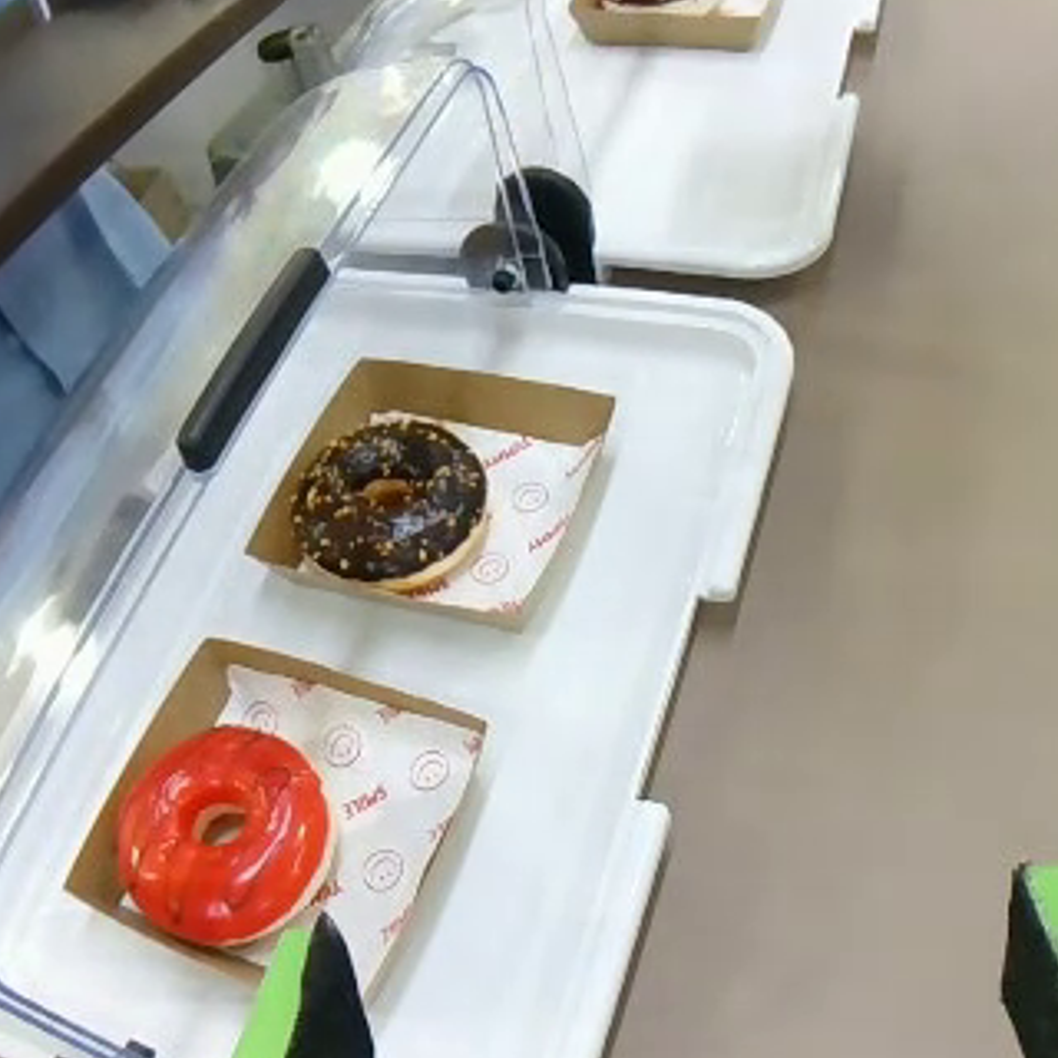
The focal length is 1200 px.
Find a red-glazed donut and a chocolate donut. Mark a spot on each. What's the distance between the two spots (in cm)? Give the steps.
Red-glazed donut: at (219, 894), depth: about 43.8 cm
Chocolate donut: at (388, 507), depth: about 54.7 cm
Offset across the image: about 16.2 cm
Depth offset = 54.7 - 43.8 = 10.9 cm
Total distance = sqrt(offset across the image^2 + depth offset^2) = sqrt(16.2^2 + 10.9^2) = 19.5 cm
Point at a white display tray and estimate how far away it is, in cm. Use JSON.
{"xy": [490, 1010], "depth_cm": 43.0}
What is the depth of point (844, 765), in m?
0.478
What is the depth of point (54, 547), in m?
0.348
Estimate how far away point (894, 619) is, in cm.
51.4
